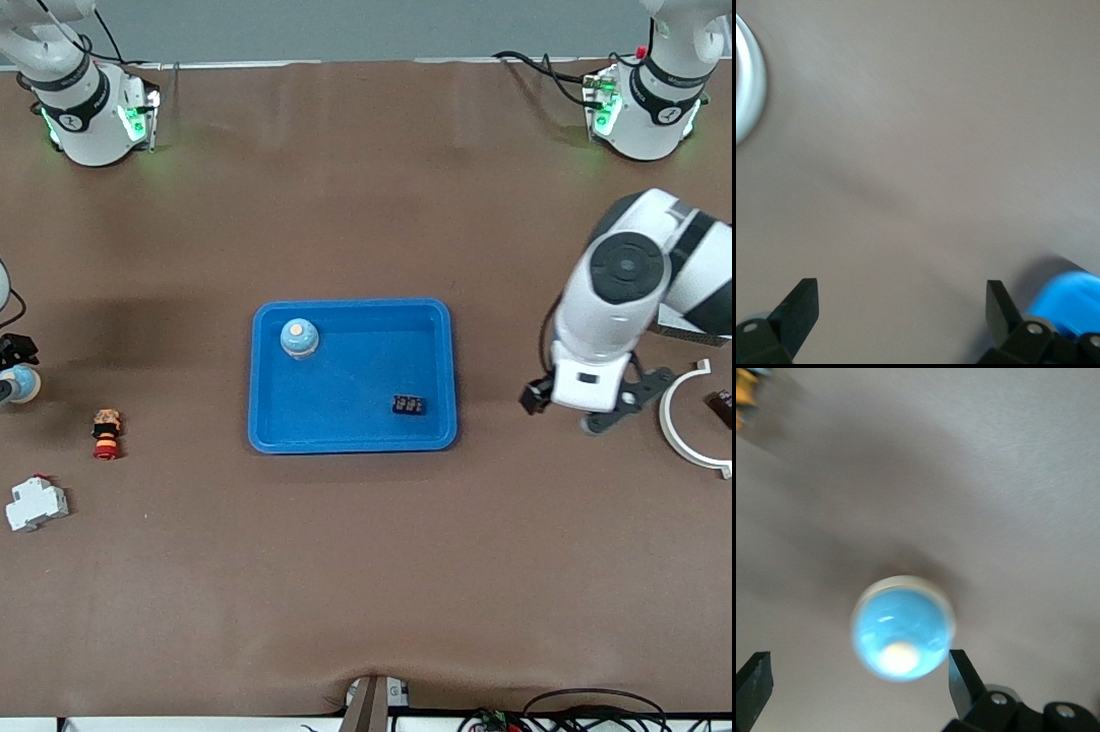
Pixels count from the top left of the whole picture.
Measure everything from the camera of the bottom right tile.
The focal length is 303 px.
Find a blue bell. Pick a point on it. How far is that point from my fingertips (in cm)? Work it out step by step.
Where the fingertips would meet: at (859, 656), depth ≈ 16.4 cm
Blue bell: at (902, 627), depth ≈ 17.2 cm
Forward = object depth − fingertip depth = 17.2 − 16.4 = 0.8 cm
Right of the fingertips ≈ 2.4 cm
Down from the fingertips ≈ -1.4 cm
Straight-line distance = √(forward² + right² + down²) = √(0.8² + 2.4² + (-1.4)²) = 2.9 cm
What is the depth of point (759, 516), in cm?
19.8
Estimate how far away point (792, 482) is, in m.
0.188
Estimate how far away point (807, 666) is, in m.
0.230
